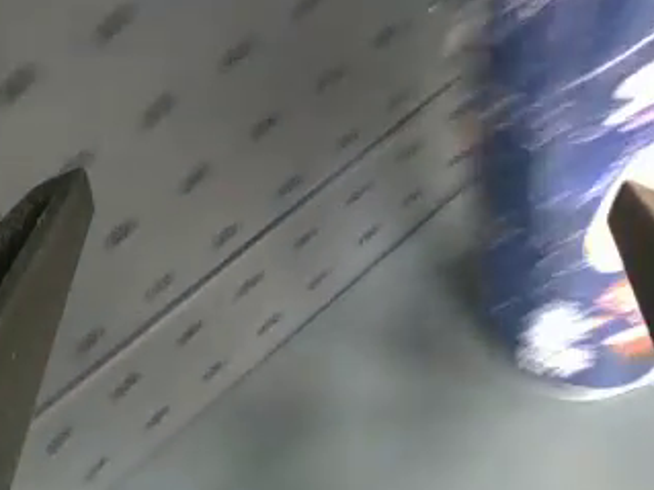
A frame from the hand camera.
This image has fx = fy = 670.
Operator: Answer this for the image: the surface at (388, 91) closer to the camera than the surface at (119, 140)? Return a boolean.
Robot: False
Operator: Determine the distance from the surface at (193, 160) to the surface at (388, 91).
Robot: ~0.071 metres
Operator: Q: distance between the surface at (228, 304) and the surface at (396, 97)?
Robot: I get 0.085 metres.
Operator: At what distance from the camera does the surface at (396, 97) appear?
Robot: The depth is 0.216 metres.
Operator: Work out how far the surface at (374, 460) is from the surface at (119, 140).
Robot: Around 0.128 metres.
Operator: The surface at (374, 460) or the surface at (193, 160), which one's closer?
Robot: The surface at (193, 160) sits closer.
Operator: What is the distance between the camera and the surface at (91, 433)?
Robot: 0.198 metres, roughly.
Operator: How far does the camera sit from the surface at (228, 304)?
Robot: Around 0.211 metres.
